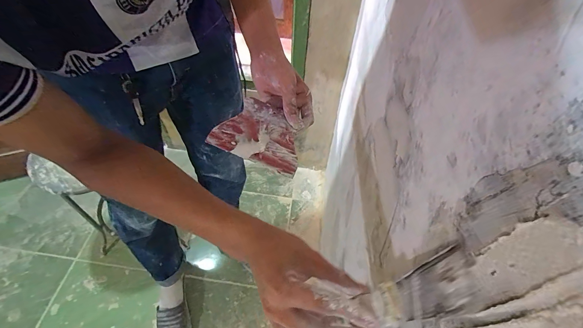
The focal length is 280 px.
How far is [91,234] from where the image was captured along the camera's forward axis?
1.139 meters

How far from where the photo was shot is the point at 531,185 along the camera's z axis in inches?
4.80

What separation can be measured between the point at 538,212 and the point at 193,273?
1143 mm

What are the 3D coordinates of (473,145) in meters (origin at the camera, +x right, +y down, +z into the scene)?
(0.111, -0.011, 0.170)

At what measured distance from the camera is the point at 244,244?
300 mm

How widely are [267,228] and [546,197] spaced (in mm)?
251

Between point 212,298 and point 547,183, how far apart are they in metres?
1.130

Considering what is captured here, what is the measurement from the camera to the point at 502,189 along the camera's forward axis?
141mm

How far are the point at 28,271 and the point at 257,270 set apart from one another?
4.230 ft

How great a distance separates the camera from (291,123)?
1.337 feet

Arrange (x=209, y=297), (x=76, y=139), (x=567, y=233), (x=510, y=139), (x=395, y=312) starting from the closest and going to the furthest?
1. (x=567, y=233)
2. (x=510, y=139)
3. (x=395, y=312)
4. (x=76, y=139)
5. (x=209, y=297)

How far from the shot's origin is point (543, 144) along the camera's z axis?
0.118 metres

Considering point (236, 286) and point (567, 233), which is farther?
point (236, 286)

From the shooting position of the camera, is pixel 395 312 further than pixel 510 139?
Yes

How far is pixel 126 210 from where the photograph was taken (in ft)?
2.251

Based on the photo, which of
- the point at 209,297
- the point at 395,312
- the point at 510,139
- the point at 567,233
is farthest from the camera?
the point at 209,297

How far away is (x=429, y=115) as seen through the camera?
241 millimetres

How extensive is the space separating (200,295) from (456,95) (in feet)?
3.619

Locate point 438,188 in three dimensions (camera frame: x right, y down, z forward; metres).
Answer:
(0.110, 0.019, 0.208)

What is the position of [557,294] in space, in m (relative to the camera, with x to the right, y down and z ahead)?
(0.098, 0.048, 0.103)

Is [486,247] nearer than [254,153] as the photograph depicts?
Yes

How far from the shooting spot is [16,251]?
1.104 m

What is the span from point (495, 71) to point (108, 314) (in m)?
1.298
